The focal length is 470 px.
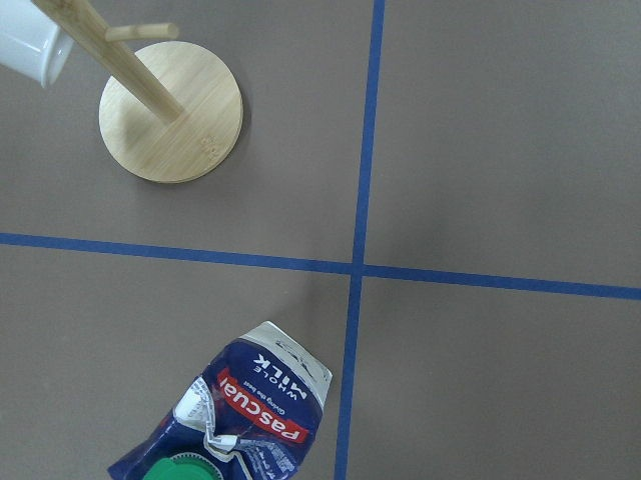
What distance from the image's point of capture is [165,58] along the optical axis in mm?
409

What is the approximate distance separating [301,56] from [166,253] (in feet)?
0.699

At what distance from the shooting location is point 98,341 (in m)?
0.405

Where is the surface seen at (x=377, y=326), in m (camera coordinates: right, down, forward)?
(0.048, 0.071, 0.395)

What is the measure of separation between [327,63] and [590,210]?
261 mm

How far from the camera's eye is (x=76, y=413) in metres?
0.401

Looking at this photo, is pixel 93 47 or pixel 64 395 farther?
pixel 64 395

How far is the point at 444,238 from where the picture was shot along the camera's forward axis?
1.309 ft

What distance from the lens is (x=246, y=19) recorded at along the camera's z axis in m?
0.424

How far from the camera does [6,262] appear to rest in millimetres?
415

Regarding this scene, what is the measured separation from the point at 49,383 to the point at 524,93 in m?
0.485

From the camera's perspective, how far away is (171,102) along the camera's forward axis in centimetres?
38.4

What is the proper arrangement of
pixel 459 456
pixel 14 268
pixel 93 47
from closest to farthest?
pixel 93 47 → pixel 459 456 → pixel 14 268

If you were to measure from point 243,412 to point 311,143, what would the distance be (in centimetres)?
25.1

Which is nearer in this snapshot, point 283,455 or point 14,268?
point 283,455

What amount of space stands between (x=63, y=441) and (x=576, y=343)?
44.3 cm

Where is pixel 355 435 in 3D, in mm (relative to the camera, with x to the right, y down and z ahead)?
(28, 161, 389)

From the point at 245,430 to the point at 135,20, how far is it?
387 mm

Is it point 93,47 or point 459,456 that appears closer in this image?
point 93,47

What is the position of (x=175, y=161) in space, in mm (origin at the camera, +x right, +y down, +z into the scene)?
(-125, -70, 402)

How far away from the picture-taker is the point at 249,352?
27.2 centimetres

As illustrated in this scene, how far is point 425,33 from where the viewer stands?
415mm

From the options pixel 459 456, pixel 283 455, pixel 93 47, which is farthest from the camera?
pixel 459 456
